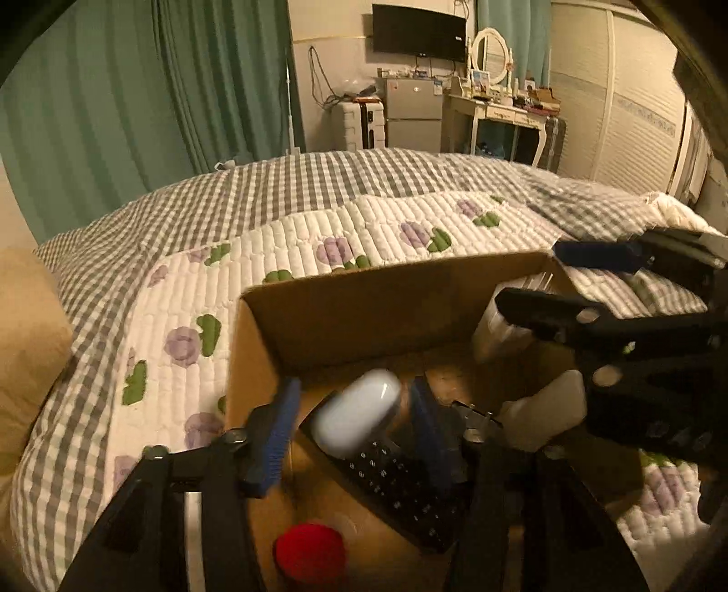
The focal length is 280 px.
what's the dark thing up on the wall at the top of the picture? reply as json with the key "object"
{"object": "tv or monitor screen"}
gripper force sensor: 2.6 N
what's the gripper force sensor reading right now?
the gripper force sensor reads 2.6 N.
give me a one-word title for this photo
bedroom
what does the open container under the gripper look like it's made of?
brown cardboard
Taking depth into account, what's the distance between the open cardboard box at (386,300) and the grey checked bedspread at (191,209)? [cm]
38.7
